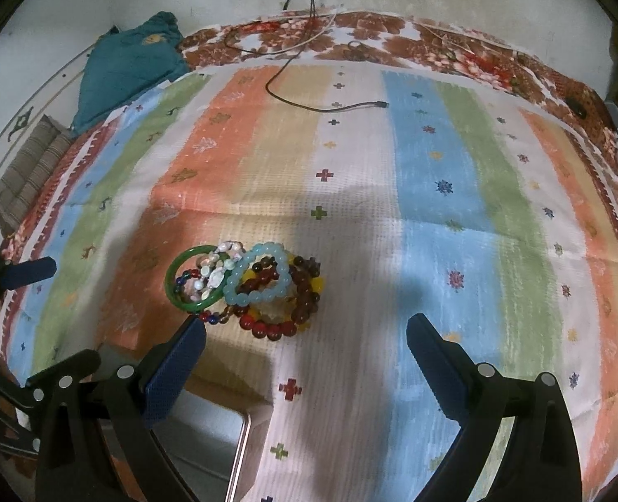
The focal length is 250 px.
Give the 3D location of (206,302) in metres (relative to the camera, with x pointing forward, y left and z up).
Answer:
(0.223, 0.097, -0.049)

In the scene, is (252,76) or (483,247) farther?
(252,76)

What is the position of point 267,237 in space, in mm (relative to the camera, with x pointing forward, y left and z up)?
(255, 42, 14)

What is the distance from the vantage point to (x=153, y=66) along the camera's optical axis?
47.9 centimetres

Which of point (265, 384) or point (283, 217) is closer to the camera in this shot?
point (265, 384)

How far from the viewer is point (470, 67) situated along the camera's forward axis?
432 millimetres

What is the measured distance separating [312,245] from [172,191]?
0.205 meters

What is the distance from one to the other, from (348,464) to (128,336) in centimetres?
24.5

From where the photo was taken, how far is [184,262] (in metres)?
0.249

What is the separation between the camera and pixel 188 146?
13.44 inches

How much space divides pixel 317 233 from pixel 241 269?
0.082 metres

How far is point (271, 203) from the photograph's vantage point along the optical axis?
0.886ft

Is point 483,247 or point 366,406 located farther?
point 483,247

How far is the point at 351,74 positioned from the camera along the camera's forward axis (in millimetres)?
409

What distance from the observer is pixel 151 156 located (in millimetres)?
341

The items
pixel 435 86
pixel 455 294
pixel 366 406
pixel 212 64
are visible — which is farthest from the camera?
pixel 212 64

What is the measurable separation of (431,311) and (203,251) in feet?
0.770

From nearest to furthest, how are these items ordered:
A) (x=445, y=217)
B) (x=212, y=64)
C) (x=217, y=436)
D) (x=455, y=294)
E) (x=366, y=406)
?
(x=217, y=436)
(x=366, y=406)
(x=455, y=294)
(x=445, y=217)
(x=212, y=64)

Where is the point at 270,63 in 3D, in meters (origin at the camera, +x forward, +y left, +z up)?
(0.459, 0.089, 0.428)

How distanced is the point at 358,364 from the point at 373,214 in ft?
0.482

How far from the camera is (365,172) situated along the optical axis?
0.283 metres

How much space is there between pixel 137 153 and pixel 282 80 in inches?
12.00

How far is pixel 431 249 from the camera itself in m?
0.228
